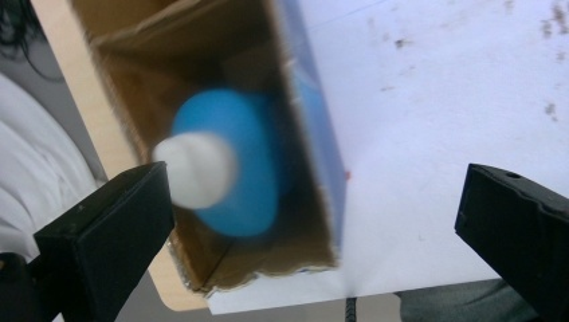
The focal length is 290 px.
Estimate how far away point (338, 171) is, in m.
0.275
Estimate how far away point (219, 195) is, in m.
0.126
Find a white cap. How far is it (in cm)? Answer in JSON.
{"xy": [224, 167], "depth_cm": 12.4}
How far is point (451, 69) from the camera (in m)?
0.261
